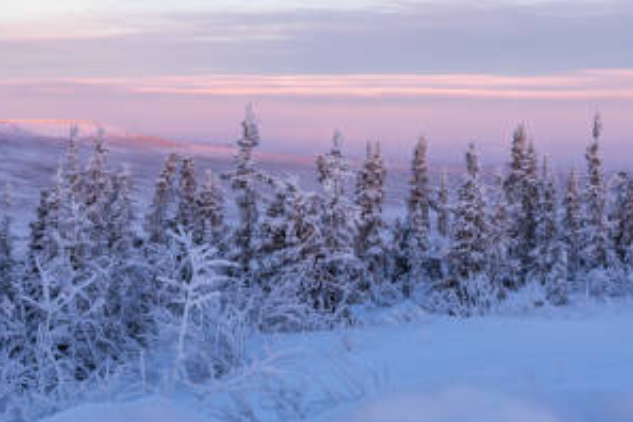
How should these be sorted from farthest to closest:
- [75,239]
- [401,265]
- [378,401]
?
[401,265] > [75,239] > [378,401]

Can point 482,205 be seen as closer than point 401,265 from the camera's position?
Yes

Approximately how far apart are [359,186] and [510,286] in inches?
419

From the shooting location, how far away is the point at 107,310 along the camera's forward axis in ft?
99.5

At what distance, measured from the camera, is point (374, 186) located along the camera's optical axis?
139 feet

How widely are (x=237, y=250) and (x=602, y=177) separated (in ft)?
72.9

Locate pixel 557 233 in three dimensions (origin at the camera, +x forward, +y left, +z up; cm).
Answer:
(4767, -1446, -126)

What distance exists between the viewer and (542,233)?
4901cm

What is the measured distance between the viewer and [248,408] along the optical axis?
7.92 meters

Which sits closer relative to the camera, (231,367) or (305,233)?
(231,367)

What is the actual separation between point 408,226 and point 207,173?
1453cm

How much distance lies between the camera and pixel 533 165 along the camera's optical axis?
4891cm

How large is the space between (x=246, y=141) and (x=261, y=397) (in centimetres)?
2671

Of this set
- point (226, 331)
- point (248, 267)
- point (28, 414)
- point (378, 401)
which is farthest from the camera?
point (248, 267)

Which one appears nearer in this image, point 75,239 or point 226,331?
point 226,331

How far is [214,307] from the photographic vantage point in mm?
13212

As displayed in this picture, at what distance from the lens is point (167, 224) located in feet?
129

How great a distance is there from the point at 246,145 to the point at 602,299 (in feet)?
62.0

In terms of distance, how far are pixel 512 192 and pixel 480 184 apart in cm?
981

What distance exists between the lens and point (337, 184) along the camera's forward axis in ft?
107

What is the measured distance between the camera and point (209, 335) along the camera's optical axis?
46.3 ft

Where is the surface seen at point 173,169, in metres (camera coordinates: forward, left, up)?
(42.26, 7.87, 2.29)

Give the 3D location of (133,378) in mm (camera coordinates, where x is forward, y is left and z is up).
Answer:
(14125, 3294, -2974)
